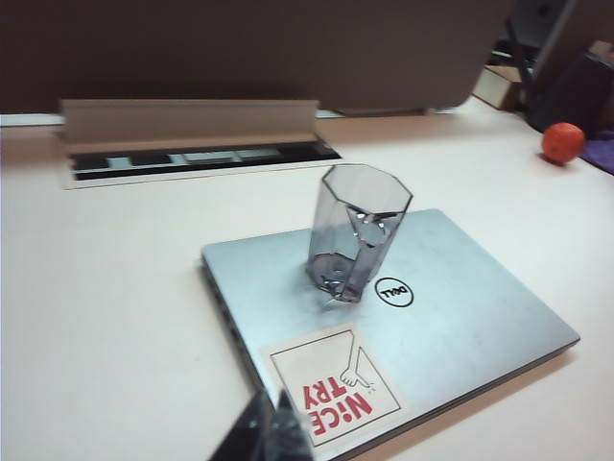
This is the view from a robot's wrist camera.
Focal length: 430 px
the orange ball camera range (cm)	84
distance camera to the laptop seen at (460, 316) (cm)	43
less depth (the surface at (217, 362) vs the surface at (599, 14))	surface at (217, 362)
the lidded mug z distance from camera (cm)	Not in frame.
